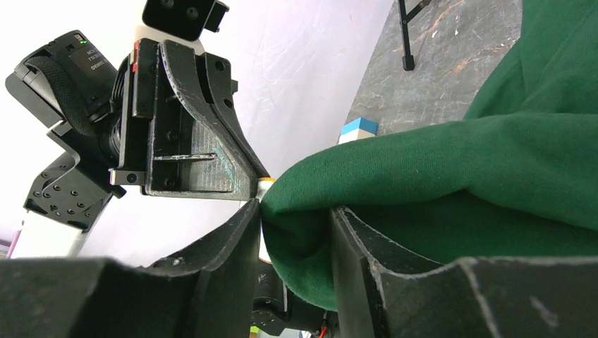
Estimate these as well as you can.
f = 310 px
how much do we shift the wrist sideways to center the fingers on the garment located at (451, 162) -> Right by 6.3 cm
